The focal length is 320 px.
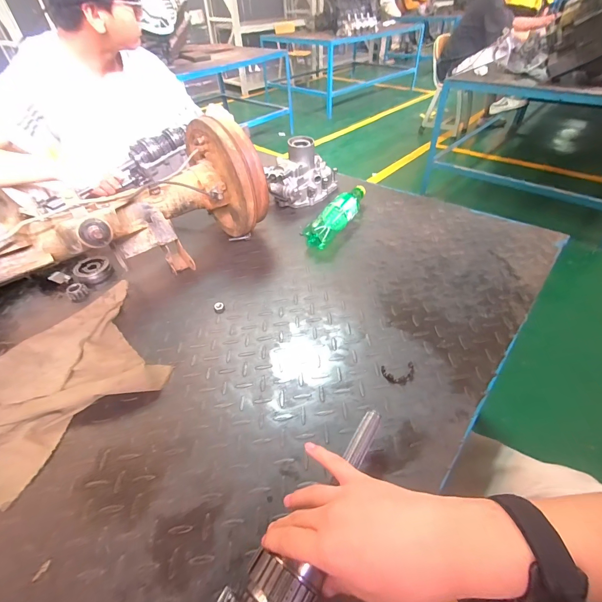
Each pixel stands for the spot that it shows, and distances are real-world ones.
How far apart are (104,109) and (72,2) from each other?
0.283 m

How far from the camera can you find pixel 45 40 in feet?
2.865

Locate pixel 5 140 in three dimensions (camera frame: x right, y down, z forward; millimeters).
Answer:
(-779, -422, 833)

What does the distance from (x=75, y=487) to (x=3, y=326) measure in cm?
41.7

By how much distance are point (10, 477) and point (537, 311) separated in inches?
68.52

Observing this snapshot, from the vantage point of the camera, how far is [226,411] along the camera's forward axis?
1.408ft

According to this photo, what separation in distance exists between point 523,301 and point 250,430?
1.588 ft

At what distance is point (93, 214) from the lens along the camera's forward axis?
0.493m

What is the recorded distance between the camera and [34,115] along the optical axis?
0.887 metres

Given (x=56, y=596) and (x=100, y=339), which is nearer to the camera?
(x=56, y=596)

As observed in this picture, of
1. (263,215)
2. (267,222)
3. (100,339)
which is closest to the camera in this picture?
(100,339)

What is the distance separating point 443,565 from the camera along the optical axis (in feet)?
0.682

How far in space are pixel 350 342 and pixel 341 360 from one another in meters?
0.037

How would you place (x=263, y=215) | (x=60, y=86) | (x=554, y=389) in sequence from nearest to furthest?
1. (x=263, y=215)
2. (x=60, y=86)
3. (x=554, y=389)

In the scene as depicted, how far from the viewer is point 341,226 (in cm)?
69.1

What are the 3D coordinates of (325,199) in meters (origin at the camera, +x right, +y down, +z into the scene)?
(0.068, -0.277, 0.863)

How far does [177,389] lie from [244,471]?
16.0 centimetres

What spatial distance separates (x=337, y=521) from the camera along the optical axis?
241mm

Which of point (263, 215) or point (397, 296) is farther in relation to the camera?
point (263, 215)

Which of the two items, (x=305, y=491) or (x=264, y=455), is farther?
(x=264, y=455)

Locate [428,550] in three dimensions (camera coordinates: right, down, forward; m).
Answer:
(0.087, 0.169, 0.214)

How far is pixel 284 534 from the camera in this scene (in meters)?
0.260

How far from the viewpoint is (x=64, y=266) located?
708mm
